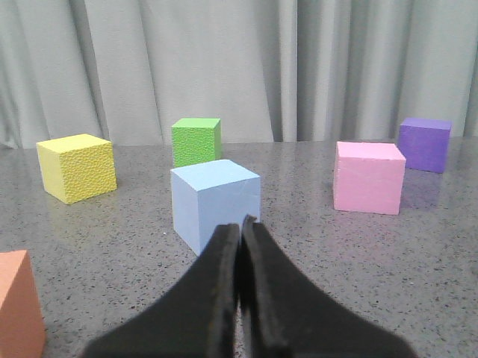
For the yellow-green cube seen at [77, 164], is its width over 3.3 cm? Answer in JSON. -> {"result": true}
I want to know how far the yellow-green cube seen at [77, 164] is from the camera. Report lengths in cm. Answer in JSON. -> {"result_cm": 40.2}
